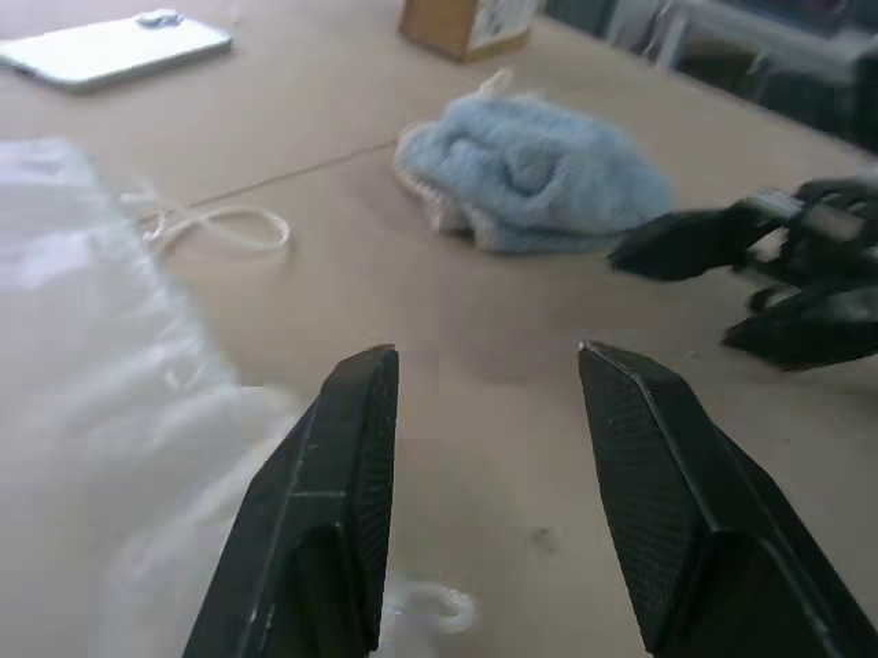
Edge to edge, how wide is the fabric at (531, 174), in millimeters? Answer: 141
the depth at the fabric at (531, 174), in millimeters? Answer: 261
